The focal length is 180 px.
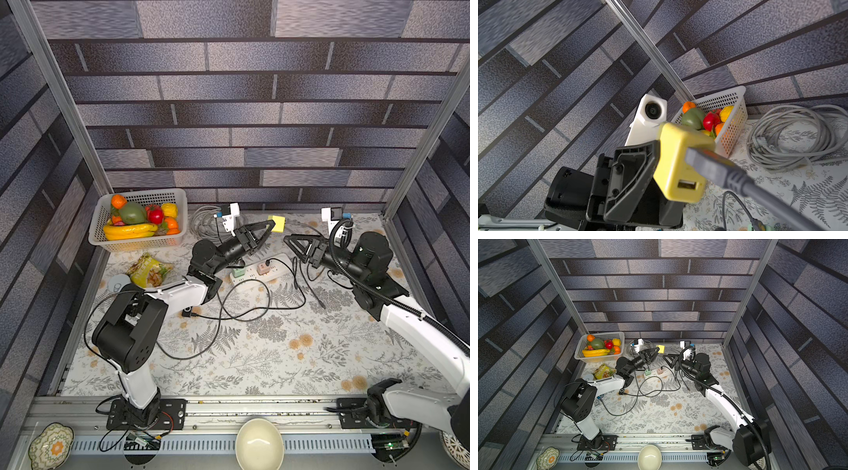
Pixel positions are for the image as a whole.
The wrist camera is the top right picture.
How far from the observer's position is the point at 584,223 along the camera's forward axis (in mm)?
230

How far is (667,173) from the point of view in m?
0.107

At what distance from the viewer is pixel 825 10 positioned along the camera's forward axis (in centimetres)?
38.3

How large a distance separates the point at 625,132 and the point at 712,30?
476 millimetres

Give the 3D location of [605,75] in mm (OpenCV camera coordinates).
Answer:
(-231, -145, 745)

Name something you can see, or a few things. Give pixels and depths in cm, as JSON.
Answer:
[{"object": "grey USB plug", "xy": [711, 165], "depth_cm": 8.3}]

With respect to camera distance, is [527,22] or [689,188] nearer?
[689,188]

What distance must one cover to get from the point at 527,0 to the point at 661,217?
79.3 cm

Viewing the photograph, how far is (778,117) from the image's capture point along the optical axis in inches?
21.17

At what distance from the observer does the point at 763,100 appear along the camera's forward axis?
24.63 inches

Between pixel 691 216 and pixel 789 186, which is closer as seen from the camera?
pixel 789 186

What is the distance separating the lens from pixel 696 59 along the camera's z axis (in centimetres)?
70.7

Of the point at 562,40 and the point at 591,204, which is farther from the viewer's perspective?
the point at 562,40

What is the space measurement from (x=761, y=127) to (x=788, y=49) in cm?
21.3

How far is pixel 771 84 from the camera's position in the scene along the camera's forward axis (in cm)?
56.8

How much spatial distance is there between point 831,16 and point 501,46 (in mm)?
869

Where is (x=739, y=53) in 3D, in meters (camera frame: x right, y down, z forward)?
(0.227, -0.169, 0.572)

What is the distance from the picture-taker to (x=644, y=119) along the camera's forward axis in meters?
0.219
